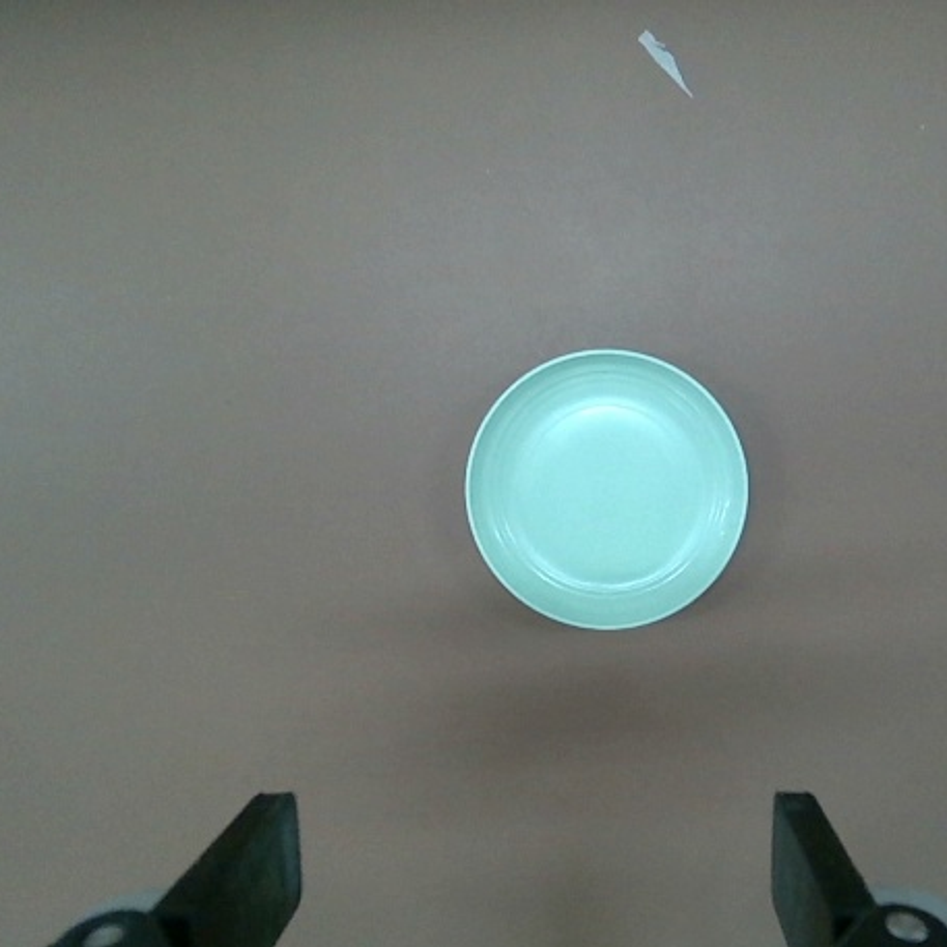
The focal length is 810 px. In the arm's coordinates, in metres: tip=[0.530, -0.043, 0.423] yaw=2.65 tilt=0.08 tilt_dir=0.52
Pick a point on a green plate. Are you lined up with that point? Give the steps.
Green plate: at (608, 471)
Where the gripper would land: (601, 498)
Gap right in the image ~ 0.005 m
Gap up in the image ~ 0.020 m
Image right, in the arm's axes = (cos(yaw), sin(yaw)) = (cos(2.65), sin(2.65)) = (-0.882, 0.472)
Image up, in the arm's axes = (-sin(yaw), cos(yaw)) = (-0.472, -0.882)
Move = gap right * image right + gap up * image up = 0.005 * (-0.882, 0.472) + 0.020 * (-0.472, -0.882) = (-0.014, -0.015) m
New position = tip + move = (0.530, -0.043) + (-0.014, -0.015) = (0.516, -0.058) m
Distance to move = sqrt((-0.014)**2 + (-0.015)**2) = 0.021 m
Lined up (within 0.02 m)? 0.021 >= 0.02, so no
